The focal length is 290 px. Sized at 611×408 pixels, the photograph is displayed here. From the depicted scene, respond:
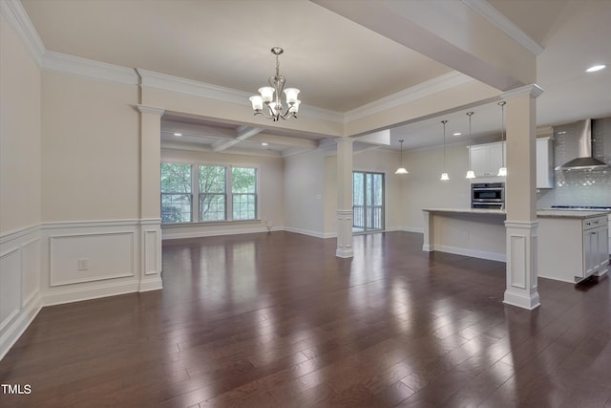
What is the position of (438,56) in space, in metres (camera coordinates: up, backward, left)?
(1.21, -2.38, -1.09)

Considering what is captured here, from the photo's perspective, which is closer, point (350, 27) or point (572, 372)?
point (572, 372)

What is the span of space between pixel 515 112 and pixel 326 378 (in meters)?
3.16

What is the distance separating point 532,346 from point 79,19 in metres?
4.58

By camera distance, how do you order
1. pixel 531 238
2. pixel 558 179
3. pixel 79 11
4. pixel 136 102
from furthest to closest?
pixel 558 179
pixel 136 102
pixel 531 238
pixel 79 11

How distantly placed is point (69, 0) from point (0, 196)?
158 cm

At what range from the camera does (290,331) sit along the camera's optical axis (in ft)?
8.22

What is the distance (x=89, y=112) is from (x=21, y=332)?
2284 millimetres

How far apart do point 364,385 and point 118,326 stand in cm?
221

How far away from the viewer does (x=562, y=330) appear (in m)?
2.50

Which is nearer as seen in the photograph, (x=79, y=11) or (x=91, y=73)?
(x=79, y=11)

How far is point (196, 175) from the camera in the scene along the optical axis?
27.6 feet

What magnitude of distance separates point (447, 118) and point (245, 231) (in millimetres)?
6349

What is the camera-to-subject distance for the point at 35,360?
2064 millimetres

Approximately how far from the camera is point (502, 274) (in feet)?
13.8

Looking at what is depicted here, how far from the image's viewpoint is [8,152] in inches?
88.7

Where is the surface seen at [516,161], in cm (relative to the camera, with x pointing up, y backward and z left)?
(44, -300, -219)

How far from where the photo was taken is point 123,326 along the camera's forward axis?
2.62 m

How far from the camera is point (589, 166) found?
18.7ft

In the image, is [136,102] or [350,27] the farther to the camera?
[136,102]

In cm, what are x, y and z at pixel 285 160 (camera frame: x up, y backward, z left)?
(148, -979, 66)

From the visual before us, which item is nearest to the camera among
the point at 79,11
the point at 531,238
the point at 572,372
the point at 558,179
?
the point at 572,372

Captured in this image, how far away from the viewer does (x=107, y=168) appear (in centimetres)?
339
